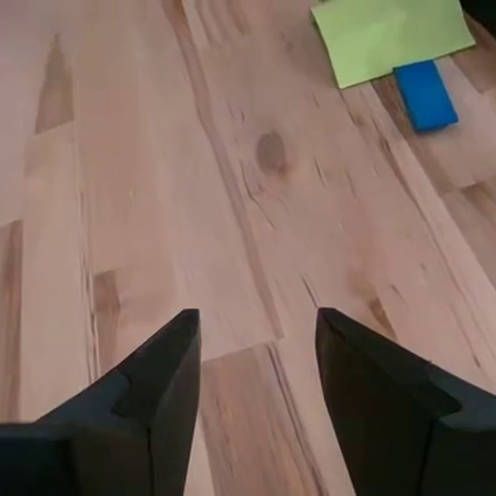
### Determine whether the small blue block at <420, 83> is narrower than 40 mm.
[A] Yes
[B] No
A

